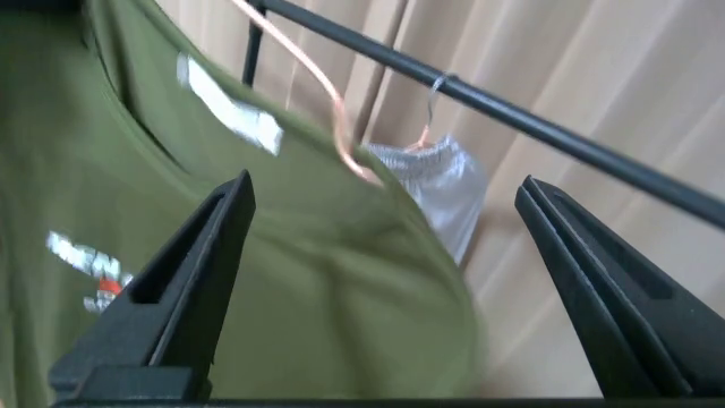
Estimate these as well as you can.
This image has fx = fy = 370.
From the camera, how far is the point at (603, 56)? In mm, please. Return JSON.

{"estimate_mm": 443}

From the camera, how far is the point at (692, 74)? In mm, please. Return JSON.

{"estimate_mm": 407}

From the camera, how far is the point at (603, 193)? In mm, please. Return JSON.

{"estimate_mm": 494}

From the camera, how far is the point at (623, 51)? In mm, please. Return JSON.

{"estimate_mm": 431}

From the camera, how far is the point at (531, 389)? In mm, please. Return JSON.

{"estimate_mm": 704}

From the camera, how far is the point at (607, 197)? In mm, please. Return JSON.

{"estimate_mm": 493}

